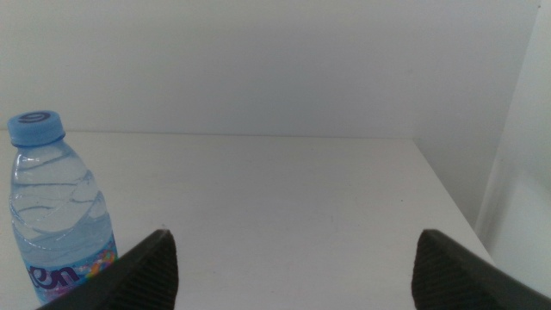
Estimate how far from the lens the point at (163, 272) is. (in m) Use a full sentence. The point at (163, 272) sits 0.106 metres from the camera.
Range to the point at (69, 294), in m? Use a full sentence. The z-distance from the camera to the point at (69, 294) is 0.080 metres.
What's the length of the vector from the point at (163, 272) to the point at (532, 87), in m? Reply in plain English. Straight-line distance, the point at (163, 272) to the point at (532, 87): 0.631 metres.
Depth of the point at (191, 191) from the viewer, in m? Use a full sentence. The point at (191, 191) appears at a camera distance of 0.489 metres.
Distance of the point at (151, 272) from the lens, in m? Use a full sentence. The estimated depth of the point at (151, 272) from the camera is 0.098 metres.
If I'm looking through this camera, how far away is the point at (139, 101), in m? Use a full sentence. From the viewpoint of this photo, the point at (139, 101) is 0.631 metres away.
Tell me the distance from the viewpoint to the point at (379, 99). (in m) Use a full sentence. Along the camera's viewing axis, the point at (379, 99) is 0.620 metres out.
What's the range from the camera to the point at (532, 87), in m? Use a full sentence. The distance from the camera to the point at (532, 87) comes out to 0.566 metres.
